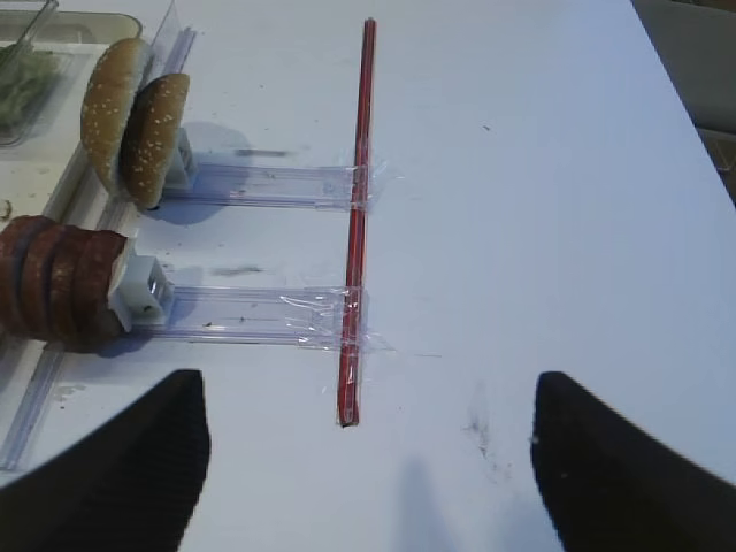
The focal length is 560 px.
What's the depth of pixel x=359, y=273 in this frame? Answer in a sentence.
In this image, the depth of pixel x=359, y=273 is roughly 35.8cm.
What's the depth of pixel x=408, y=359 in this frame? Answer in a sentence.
In this image, the depth of pixel x=408, y=359 is roughly 32.1cm.
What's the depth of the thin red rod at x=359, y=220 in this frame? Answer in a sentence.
In this image, the depth of the thin red rod at x=359, y=220 is roughly 38.6cm.
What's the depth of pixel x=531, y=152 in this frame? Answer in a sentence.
In this image, the depth of pixel x=531, y=152 is roughly 43.2cm.
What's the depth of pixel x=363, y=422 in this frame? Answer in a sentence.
In this image, the depth of pixel x=363, y=422 is roughly 29.8cm.
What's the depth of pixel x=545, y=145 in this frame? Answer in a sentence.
In this image, the depth of pixel x=545, y=145 is roughly 43.7cm.
